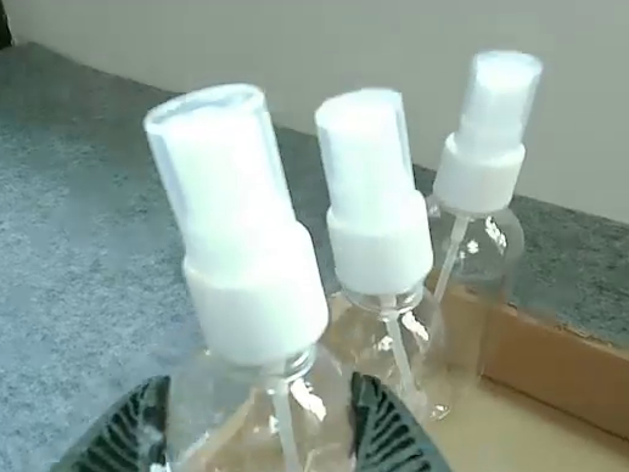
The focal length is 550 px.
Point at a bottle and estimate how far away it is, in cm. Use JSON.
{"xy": [387, 330], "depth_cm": 14.1}
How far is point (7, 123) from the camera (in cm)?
44.3
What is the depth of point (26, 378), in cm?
24.5
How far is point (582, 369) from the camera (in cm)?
21.3
